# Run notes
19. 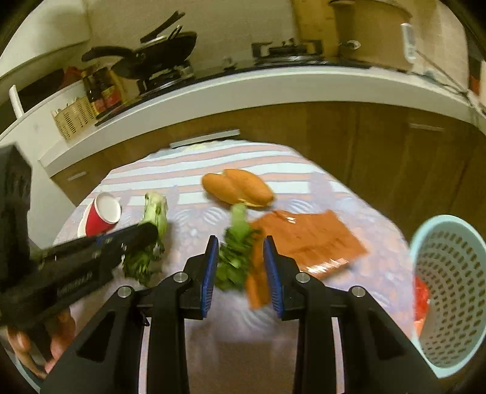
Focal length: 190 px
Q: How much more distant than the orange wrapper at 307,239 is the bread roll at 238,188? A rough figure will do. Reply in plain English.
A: Roughly 4 centimetres farther from the camera.
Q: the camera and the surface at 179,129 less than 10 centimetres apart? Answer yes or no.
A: No.
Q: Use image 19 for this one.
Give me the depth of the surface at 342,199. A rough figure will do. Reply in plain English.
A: 19 centimetres, roughly.
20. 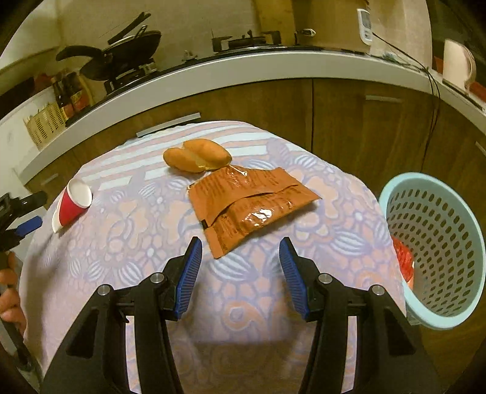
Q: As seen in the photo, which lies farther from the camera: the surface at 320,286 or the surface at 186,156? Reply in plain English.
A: The farther one is the surface at 186,156.
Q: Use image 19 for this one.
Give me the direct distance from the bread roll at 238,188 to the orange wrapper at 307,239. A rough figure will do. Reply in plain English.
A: approx 9 centimetres
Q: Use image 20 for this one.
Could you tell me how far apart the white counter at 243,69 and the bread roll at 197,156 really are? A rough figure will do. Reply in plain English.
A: Around 19 centimetres, point to point.
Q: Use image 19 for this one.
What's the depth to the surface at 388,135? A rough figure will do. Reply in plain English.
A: I'd estimate 29 centimetres.
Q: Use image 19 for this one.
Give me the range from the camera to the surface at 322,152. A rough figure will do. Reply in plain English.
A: About 35 centimetres.
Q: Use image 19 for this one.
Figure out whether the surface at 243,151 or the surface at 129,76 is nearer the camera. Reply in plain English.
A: The surface at 243,151 sits closer.
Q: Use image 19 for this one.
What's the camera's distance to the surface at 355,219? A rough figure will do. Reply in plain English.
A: About 17 centimetres.
